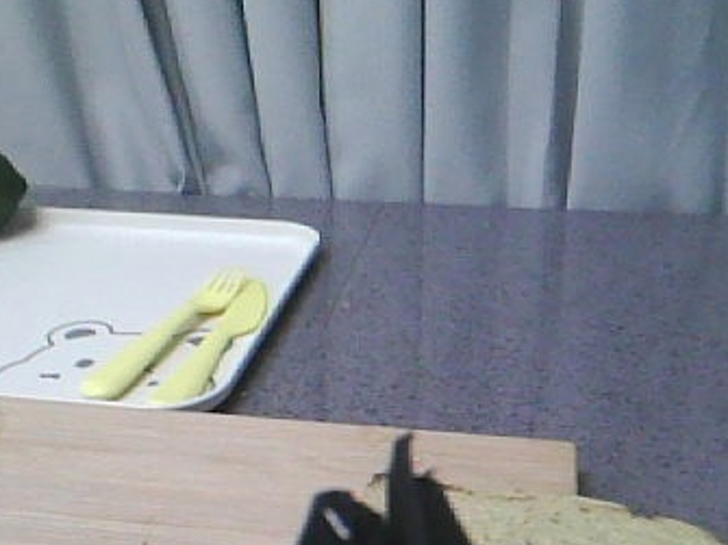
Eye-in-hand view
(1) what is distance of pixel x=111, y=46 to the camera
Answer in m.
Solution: 0.815 m
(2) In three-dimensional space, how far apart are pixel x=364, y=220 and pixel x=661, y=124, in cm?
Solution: 22.6 cm
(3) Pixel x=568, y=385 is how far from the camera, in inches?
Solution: 21.6 in
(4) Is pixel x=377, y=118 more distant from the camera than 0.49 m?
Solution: yes
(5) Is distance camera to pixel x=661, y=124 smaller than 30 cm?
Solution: no
